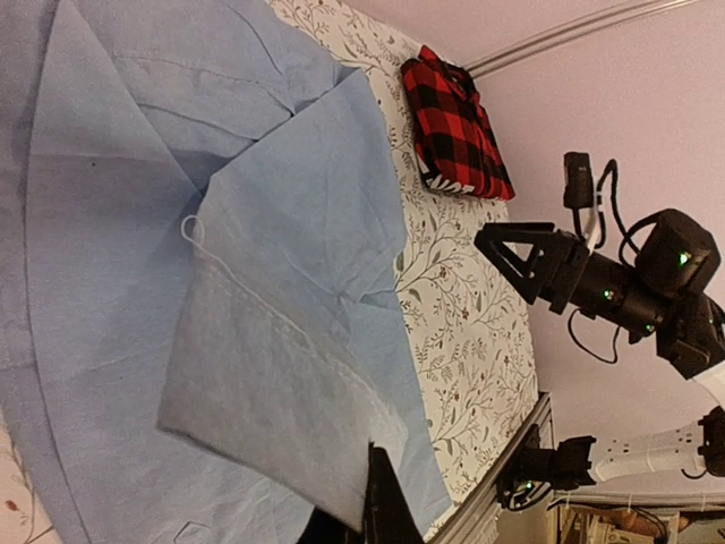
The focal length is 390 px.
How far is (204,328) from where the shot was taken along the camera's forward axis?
0.789 ft

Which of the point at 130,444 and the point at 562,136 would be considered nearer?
the point at 130,444

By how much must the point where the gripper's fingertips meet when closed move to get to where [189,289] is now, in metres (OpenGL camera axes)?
(-0.114, 0.037, -0.148)

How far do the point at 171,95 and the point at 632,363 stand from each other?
0.859 metres

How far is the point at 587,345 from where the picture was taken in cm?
69.8

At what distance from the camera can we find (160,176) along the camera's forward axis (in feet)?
0.784

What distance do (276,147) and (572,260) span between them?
26.9 centimetres

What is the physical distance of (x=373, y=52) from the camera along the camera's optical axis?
0.465 m

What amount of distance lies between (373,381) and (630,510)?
0.796 meters

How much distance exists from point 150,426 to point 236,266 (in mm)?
125

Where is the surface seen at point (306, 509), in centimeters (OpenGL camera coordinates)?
(-4.3, -19.8, -27.1)

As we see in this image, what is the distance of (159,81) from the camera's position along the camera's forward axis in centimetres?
24.7

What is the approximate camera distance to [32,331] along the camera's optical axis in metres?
0.167

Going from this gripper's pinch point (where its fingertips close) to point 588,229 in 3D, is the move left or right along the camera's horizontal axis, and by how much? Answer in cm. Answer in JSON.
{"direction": "right", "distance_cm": 20.6}

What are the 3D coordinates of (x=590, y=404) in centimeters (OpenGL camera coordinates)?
(50.6, -29.9, -70.4)

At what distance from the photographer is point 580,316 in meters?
0.698

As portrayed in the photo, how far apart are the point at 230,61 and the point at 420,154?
0.272 m

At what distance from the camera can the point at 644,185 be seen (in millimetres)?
574

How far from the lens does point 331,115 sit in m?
0.367

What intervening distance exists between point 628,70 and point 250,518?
2.866 ft

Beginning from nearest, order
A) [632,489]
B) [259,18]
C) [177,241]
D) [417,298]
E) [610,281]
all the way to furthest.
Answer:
[177,241], [610,281], [259,18], [417,298], [632,489]

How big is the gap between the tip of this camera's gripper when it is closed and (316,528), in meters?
0.036

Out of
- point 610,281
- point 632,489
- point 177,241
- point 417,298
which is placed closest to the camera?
point 177,241

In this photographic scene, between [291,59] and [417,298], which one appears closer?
[291,59]

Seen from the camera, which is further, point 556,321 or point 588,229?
point 556,321

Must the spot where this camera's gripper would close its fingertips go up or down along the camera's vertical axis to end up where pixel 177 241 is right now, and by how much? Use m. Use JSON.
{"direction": "up", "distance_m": 0.069}

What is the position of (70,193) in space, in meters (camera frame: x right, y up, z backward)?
(-0.183, 0.047, -0.195)
